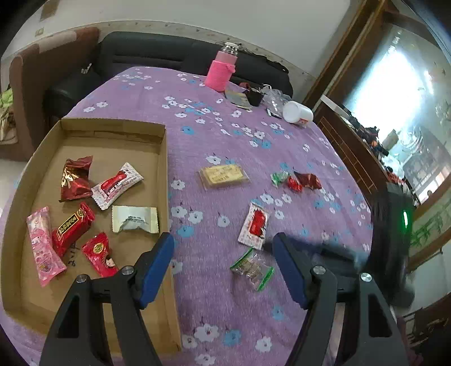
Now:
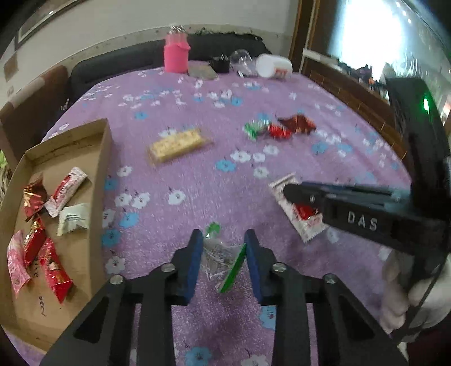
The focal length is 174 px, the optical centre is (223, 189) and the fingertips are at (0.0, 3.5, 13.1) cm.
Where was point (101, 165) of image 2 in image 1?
[164, 176]
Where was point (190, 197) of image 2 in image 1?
[233, 223]
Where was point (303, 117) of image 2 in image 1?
[314, 178]
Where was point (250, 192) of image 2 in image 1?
[271, 229]
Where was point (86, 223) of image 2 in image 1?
[149, 228]
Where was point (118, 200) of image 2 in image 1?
[175, 211]
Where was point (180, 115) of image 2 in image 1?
[223, 144]
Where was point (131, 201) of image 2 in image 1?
[187, 215]
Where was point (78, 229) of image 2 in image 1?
[136, 229]
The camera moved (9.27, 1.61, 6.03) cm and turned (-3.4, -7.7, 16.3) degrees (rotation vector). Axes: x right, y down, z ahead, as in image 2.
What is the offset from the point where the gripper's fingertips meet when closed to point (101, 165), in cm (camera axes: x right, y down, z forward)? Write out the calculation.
Match in image 1: (164, 176)
Lens distortion: too large to triangulate
Depth ≈ 16.8 cm
Right of the camera ≈ -14.5 cm
Down from the camera ≈ -2.8 cm
From the fingertips = (right, down, depth) − fingertips = (-14.5, -2.8, 16.8) − (0.0, 3.5, 13.1) = (-14.5, -6.3, 3.7) cm
Would closing now pinch that exact spot? no
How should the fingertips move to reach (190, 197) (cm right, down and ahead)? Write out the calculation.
Match in image 1: (233, 223)
Lens distortion: small
With the camera's turn undone = (233, 223) rotated by (3.4, 7.7, -16.3) degrees = (264, 206)
Parallax in x = 264 − 190 = 74 px
Pixels from centre = 264 − 223 = 41 px
Depth = (focal length × move right − pixels from centre × move ahead) ÷ parallax = (174 × 9.27 − 41 × 6.03) ÷ 74 = (1612.98 − 247.23) ÷ 74 = 1365.75 ÷ 74 = 18.5 cm
Right of the camera = (x − centre x) × depth ÷ focal length = (190 − 223) × 18.5 ÷ 174 = -3.5 cm
Down from the camera = (y − centre y) × depth ÷ focal length = (197 − 189) × 18.5 ÷ 174 = 0.9 cm
From the fingertips = (right, down, depth) − fingertips = (-3.5, 0.9, 18.5) − (0.0, 3.5, 13.1) = (-3.5, -2.6, 5.4) cm
Would closing now pinch that exact spot? no
